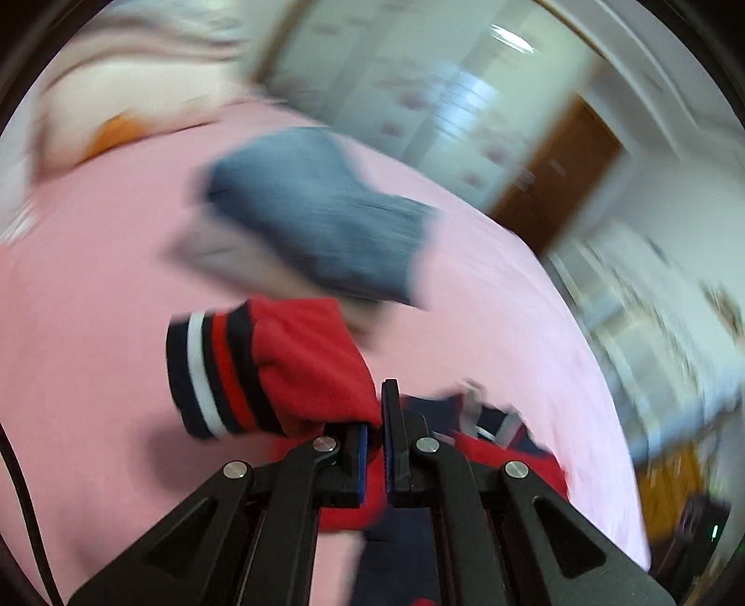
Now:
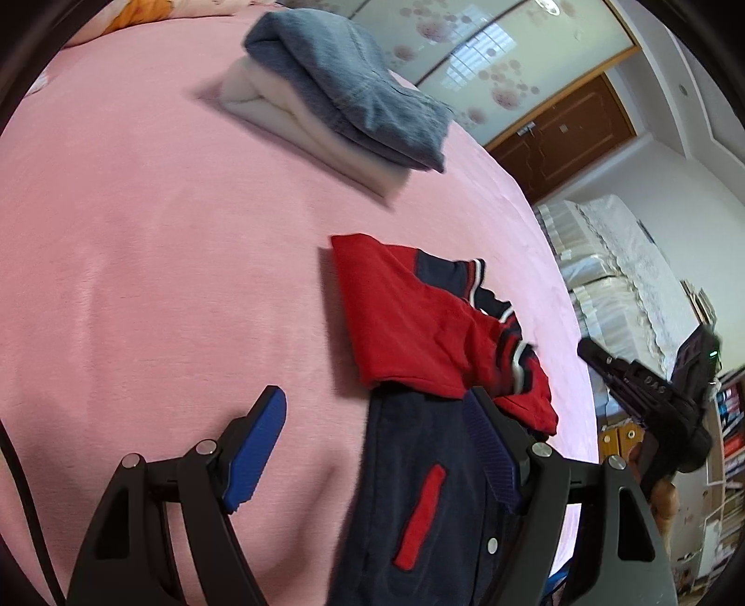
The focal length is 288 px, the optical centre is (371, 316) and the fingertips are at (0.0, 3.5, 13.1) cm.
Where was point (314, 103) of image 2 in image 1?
[277, 255]
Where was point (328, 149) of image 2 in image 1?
[302, 297]
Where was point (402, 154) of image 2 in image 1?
[368, 299]
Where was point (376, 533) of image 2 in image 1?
out of view
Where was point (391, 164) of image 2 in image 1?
[364, 301]
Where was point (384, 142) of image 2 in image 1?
[348, 287]
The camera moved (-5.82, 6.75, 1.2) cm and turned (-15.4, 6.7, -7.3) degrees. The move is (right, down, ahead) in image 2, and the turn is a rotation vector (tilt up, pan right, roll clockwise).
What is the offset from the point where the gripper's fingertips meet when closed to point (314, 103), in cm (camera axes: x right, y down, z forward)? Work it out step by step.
Match in image 1: (277, 255)
Lens distortion: too large to triangulate
Depth ≈ 22.1 cm
Right of the camera ≈ -5.6 cm
Down from the camera ≈ -20.9 cm
Offset = (right, down, depth) - fingertips = (-5.6, -20.9, 22.1) - (0.0, 3.5, 13.1) = (-5.6, -24.4, 9.0) cm
Would closing now pinch that exact spot? no
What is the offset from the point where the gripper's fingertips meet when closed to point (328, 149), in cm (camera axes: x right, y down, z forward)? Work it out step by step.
Match in image 1: (302, 297)
Lens distortion: noticeable, but triangulation still works here
With the camera's turn undone = (302, 297) rotated by (15.4, -6.7, 7.3) degrees = (268, 202)
Disparity in x = 268 - 328 = -60 px
Pixels from centre = 268 - 371 = -103 px
Depth = (focal length * move right - pixels from centre * move ahead) / disparity = (288 * (-5.82) - (-103) * 1.2) / (-60) = (-1676.16 - (-123.6)) / (-60) = -1552.56 / (-60) = 25.9 cm
Right of the camera ≈ -4.6 cm
Down from the camera ≈ -17.3 cm
Offset = (right, down, depth) - fingertips = (-4.6, -17.3, 25.9) - (0.0, 3.5, 13.1) = (-4.6, -20.8, 12.8) cm
Would closing now pinch that exact spot? no
